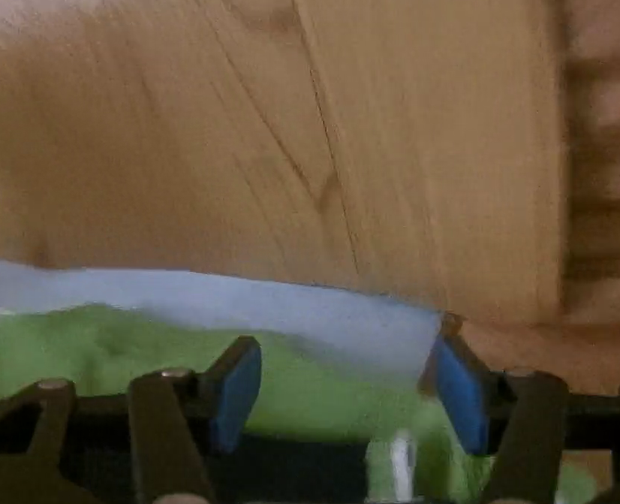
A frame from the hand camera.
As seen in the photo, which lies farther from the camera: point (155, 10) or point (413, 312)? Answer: Farther: point (413, 312)
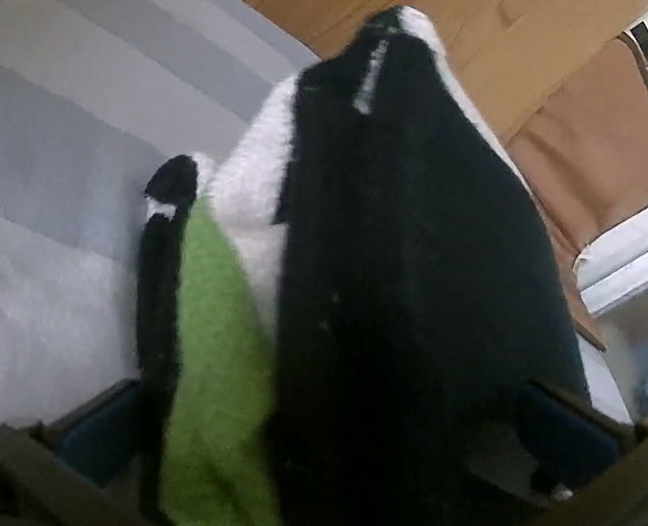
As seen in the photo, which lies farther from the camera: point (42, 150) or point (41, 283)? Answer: Farther: point (42, 150)
